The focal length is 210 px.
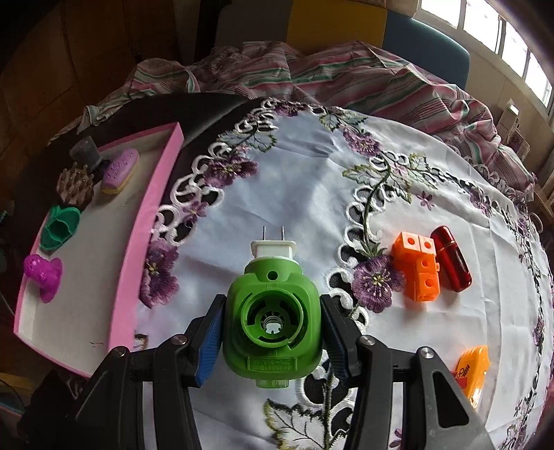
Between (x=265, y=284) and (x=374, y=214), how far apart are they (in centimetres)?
15.4

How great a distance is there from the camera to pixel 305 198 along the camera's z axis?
203 millimetres

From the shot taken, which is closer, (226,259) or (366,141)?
(226,259)

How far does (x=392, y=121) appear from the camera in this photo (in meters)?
0.294

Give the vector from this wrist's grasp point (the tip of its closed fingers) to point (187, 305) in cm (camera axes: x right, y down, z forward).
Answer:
(-6.3, 1.0, 1.4)

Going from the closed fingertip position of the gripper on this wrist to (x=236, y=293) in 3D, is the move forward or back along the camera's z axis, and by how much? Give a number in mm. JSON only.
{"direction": "back", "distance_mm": 28}

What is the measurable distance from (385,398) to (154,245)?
18.8 centimetres

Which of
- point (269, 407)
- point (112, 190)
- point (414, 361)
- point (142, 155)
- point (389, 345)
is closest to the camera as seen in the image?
point (414, 361)

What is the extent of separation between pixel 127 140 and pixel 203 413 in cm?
33.6

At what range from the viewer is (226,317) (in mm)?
98

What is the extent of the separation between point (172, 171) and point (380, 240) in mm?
237

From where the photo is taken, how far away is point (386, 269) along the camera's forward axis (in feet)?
0.548

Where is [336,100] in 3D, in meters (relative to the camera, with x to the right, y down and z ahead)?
(0.162, -0.359, 0.437)

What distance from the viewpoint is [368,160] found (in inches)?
9.60

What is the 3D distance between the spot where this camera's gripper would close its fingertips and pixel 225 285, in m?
0.044

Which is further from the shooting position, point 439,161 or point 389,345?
point 439,161

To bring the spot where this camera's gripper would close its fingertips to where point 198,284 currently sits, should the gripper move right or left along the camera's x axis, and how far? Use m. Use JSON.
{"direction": "left", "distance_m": 0.057}

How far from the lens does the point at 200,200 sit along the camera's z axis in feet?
0.641

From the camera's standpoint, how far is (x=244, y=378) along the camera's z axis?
119 mm

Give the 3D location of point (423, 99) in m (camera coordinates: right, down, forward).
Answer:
(0.331, -0.312, 0.296)

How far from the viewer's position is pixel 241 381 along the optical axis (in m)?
0.118

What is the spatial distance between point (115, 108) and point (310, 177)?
0.617 m

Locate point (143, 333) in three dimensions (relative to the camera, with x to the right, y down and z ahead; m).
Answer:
(-0.095, 0.068, 0.127)

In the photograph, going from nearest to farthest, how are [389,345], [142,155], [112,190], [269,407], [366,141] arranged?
1. [269,407]
2. [389,345]
3. [112,190]
4. [142,155]
5. [366,141]

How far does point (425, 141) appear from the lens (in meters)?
0.275

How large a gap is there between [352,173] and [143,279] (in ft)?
0.788

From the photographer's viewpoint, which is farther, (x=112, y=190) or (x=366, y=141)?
(x=366, y=141)
